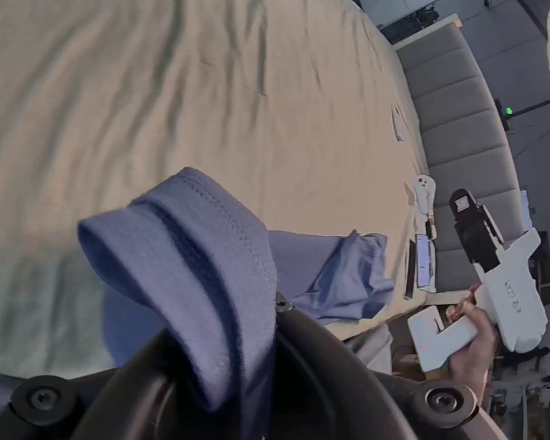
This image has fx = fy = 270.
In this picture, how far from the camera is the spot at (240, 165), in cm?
33.2
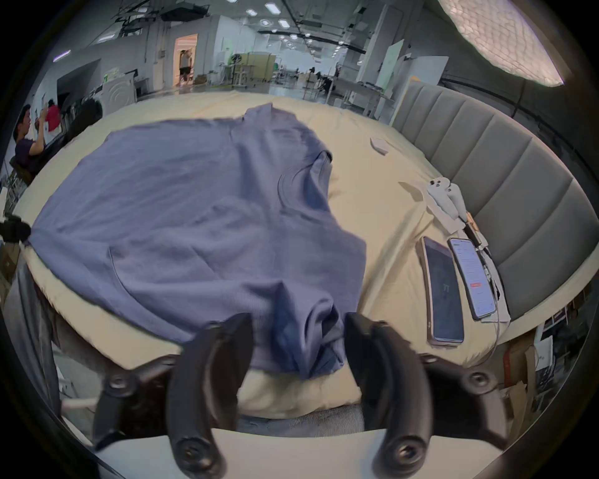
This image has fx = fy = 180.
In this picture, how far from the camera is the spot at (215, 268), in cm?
15.5
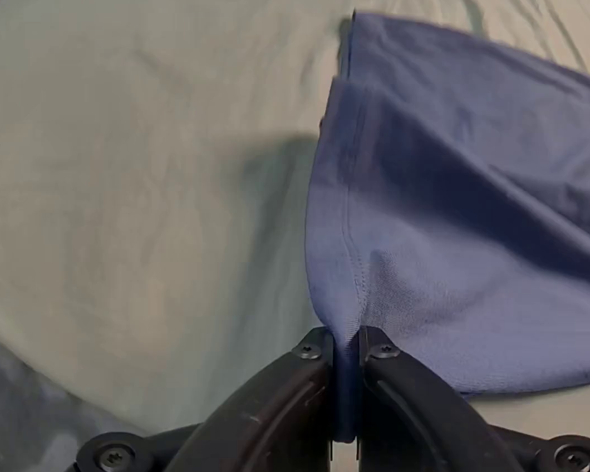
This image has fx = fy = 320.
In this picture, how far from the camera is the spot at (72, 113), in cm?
20.7
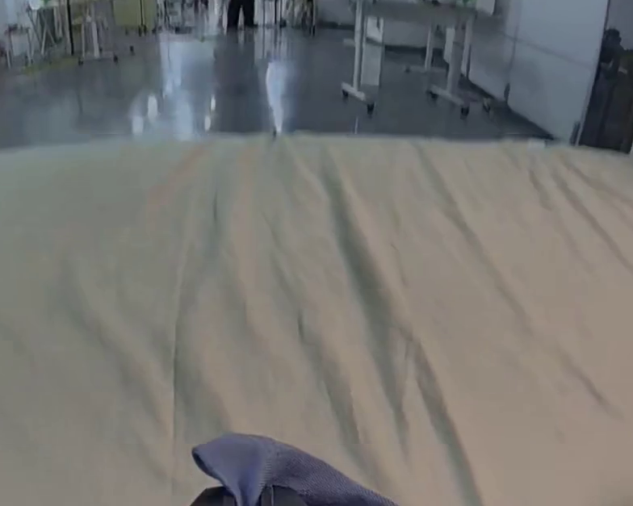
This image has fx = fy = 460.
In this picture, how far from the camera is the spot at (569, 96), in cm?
252.2
